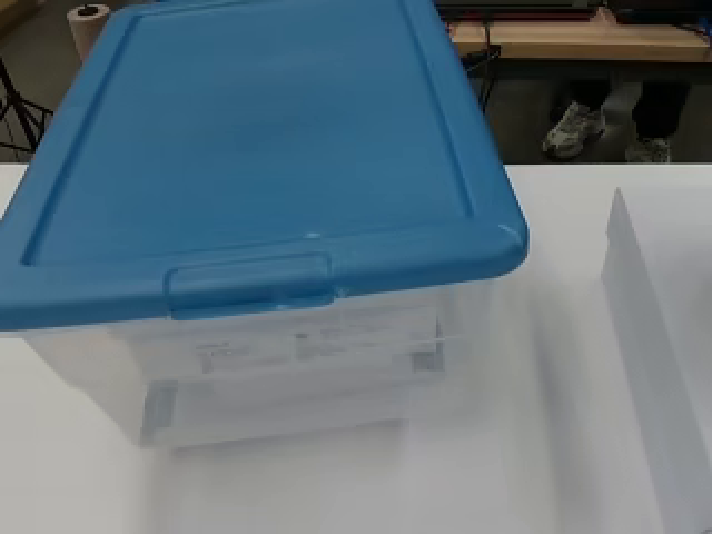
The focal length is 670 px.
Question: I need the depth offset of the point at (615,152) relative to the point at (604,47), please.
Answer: About 108.7 centimeters

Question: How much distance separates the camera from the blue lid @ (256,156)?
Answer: About 45.3 centimeters

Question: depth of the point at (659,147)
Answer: About 204.1 centimeters

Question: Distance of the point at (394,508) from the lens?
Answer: About 46.0 centimeters

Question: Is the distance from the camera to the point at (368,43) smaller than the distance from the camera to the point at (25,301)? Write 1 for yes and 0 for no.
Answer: 0

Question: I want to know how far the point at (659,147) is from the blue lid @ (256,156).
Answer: About 188.1 centimeters

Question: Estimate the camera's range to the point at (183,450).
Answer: About 48.8 centimeters

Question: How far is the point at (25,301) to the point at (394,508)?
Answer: About 26.9 centimeters

